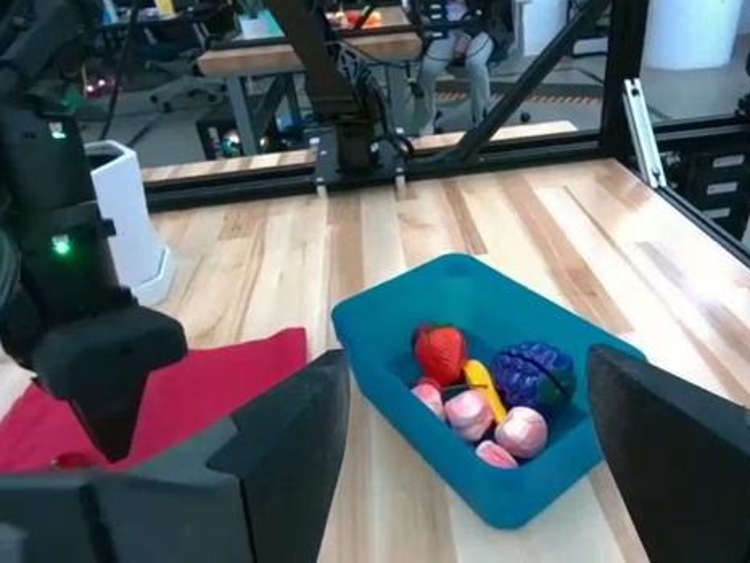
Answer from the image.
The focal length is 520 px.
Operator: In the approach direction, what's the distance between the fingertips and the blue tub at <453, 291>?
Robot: Around 0.31 m to go.
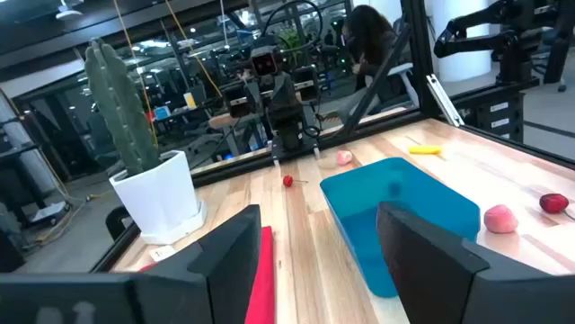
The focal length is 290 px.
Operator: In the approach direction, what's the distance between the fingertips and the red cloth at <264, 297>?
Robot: Around 0.17 m to go.
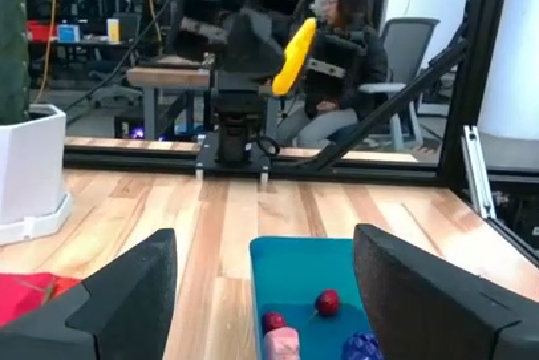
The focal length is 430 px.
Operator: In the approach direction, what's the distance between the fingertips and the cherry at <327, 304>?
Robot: Around 0.23 m to go.
